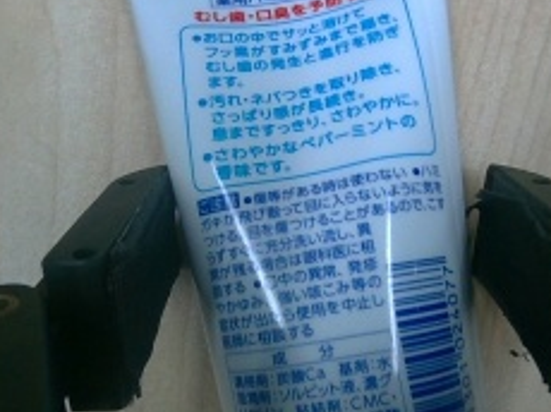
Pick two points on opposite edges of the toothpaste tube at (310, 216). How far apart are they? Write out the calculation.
Physical span ~ 4.7 cm
Endpoints: (185, 227), (462, 204)
Apparent span = sqrt((462 - 185)**2 + (227 - 204)**2) = 278 px
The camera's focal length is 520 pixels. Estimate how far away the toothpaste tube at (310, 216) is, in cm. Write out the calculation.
Distance = focal length * physical span / apparent span = 520 * 4.7 / 278 = 8.8 cm
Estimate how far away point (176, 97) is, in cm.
8.8
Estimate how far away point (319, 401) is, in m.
0.082
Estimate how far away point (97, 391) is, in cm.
7.2
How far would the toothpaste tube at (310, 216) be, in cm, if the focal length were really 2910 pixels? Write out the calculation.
Distance = focal length * physical span / apparent span = 2910 * 4.7 / 278 = 49.2 cm
